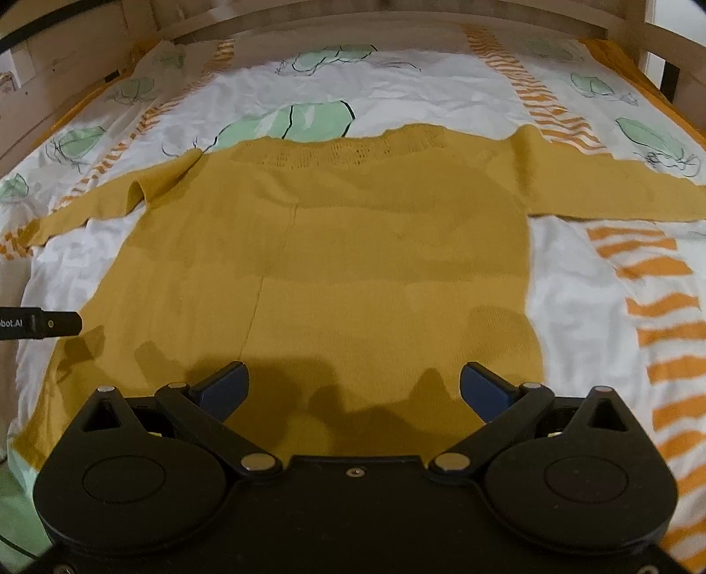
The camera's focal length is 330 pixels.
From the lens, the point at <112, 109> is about 58.8 cm away.
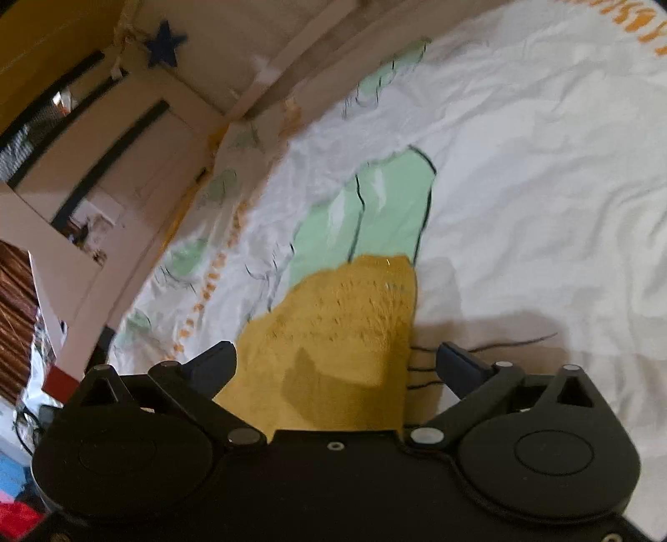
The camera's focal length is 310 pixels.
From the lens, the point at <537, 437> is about 4.8 cm away.
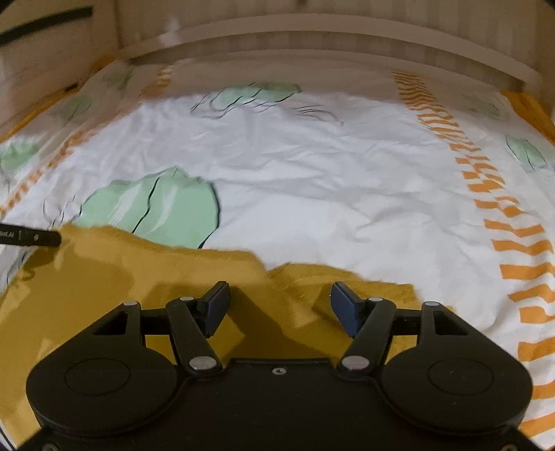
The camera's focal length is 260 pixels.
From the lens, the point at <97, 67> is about 74.1 cm away.
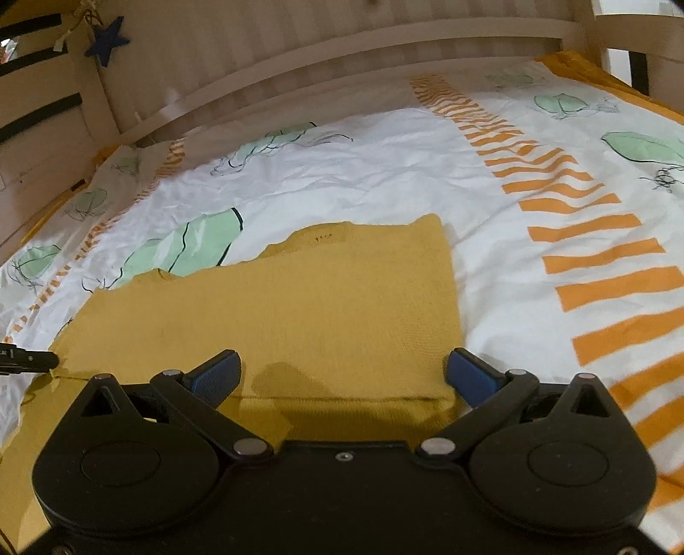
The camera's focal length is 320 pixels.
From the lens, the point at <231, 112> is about 96.3 cm away.
